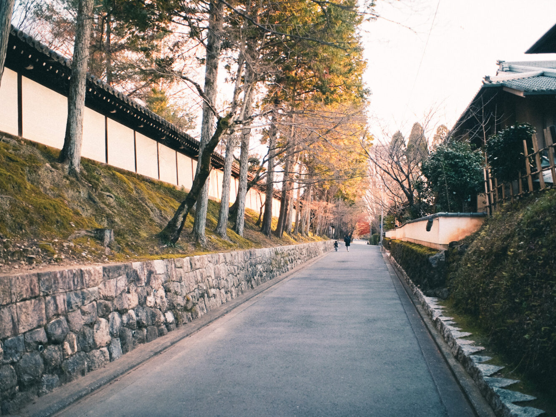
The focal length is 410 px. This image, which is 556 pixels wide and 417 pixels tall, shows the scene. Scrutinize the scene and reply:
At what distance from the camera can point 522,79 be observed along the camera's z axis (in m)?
16.4

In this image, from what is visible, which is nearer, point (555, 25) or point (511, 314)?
point (511, 314)

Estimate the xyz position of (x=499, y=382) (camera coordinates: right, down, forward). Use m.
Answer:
(2.22, 1.73, 4.03)

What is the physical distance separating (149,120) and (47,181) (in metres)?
6.60

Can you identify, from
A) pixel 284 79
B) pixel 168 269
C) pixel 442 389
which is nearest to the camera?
pixel 442 389

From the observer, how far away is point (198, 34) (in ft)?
40.0

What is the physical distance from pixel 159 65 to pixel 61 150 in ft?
11.4

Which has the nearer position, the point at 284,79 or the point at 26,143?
the point at 26,143

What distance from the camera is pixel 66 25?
1825 cm

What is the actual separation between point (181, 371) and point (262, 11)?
11.2m

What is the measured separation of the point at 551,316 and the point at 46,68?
12.0 metres

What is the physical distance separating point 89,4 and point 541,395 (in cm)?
1206

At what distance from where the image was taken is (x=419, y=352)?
6034 millimetres

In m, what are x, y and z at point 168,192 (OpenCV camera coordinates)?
(-4.53, -0.65, 16.87)

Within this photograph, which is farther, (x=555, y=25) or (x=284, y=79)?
(x=284, y=79)

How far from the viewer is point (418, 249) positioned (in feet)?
41.5

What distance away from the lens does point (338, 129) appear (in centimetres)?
1559

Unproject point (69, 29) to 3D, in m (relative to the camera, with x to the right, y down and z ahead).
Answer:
(-9.31, -8.00, 18.30)

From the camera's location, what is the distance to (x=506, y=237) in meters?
6.39

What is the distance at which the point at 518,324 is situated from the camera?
4.41 m

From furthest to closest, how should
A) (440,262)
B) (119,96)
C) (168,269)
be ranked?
(119,96), (440,262), (168,269)

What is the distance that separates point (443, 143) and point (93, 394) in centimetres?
1823

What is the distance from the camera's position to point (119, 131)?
48.3 ft
